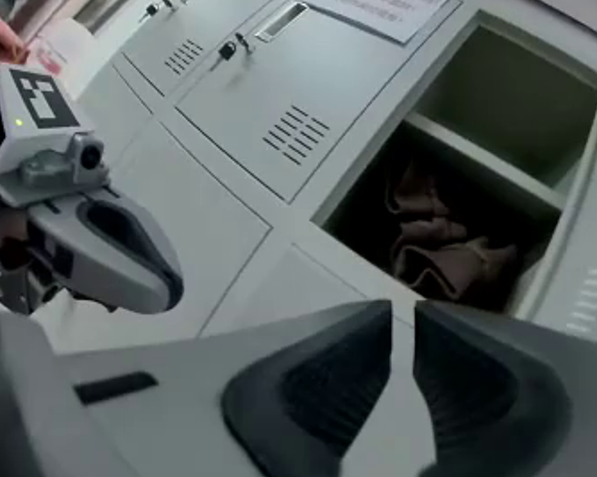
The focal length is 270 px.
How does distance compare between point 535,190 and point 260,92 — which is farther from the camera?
point 260,92

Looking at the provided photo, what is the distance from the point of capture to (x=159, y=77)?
0.433 m

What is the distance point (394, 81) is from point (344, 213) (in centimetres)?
18.4

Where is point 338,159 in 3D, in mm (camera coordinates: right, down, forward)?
(42, -88, 296)

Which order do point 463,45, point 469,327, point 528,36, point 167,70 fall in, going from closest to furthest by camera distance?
1. point 469,327
2. point 528,36
3. point 463,45
4. point 167,70

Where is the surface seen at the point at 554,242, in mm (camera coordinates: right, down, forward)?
(257, 19, 199)

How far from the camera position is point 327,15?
0.339 metres

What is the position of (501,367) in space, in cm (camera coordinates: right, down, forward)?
(5.6, 4.3, 6.5)

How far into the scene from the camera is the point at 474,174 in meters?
0.320

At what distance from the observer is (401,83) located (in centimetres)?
28.2

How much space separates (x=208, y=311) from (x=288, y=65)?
1.088 feet

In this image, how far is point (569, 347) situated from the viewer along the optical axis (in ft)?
0.189

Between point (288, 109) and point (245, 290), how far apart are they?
221 millimetres

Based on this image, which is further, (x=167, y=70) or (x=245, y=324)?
(x=167, y=70)

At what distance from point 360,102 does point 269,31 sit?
222 mm

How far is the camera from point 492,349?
0.071m

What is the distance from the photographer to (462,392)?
0.289 ft

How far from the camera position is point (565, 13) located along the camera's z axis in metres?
0.493

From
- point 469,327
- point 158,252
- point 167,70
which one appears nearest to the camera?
point 469,327

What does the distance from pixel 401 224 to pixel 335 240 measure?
0.093 meters

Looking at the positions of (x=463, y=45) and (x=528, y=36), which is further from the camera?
(x=463, y=45)

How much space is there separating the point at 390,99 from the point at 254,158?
0.183 metres

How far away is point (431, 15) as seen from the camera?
278 millimetres
